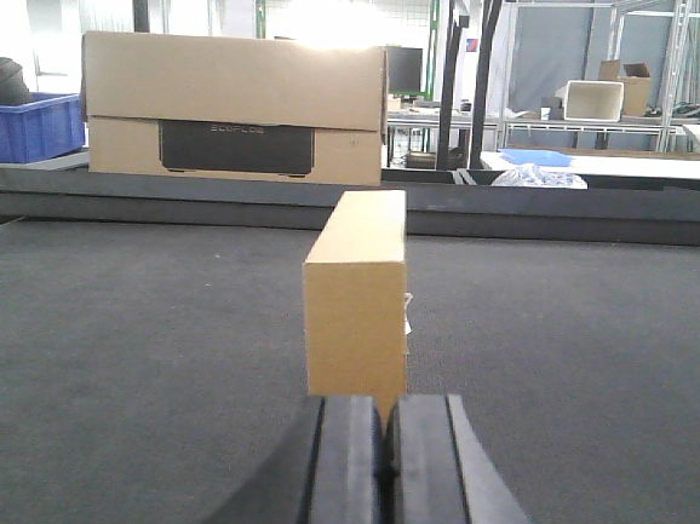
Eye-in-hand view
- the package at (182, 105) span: 0.47m
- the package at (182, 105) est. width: 0.21m
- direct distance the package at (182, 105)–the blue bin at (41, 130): 0.95m
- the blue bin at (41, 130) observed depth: 1.66m
